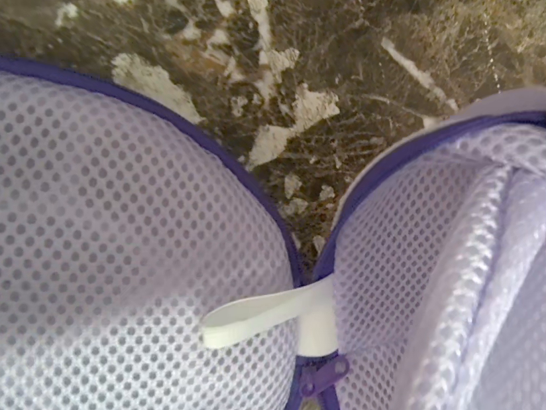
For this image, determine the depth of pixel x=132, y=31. approx. 7.2 inches
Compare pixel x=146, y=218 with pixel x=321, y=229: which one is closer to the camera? pixel x=146, y=218
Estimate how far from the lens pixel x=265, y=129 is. approx. 7.6 inches
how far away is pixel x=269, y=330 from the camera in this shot approx. 6.4 inches
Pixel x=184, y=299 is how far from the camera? approx. 6.3 inches
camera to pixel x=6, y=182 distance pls approx. 6.1 inches
